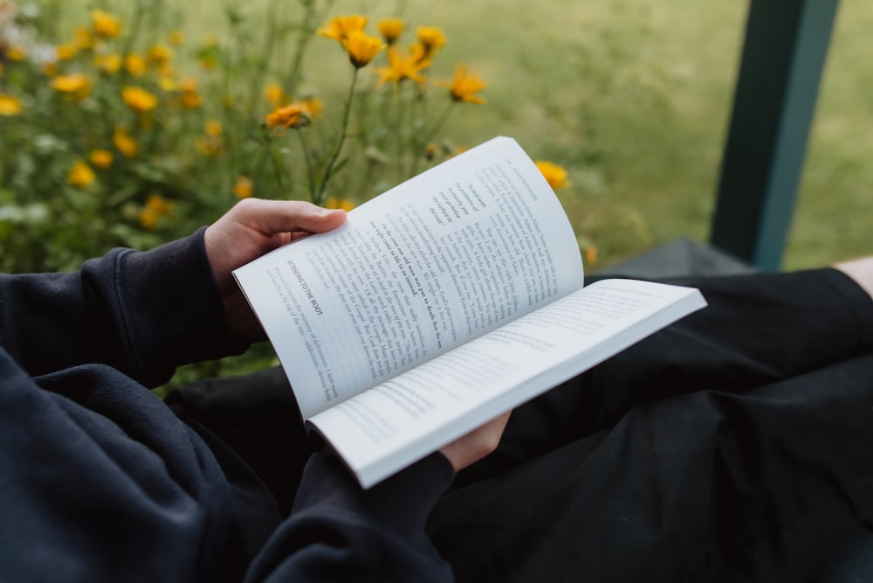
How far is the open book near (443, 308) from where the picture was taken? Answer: 64.6 cm
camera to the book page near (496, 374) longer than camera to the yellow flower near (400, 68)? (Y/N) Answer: N
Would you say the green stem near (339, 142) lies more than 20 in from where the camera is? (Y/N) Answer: Y
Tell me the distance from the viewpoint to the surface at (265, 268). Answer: 65.0 cm
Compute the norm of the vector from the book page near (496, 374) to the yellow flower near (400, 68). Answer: 30.8 cm
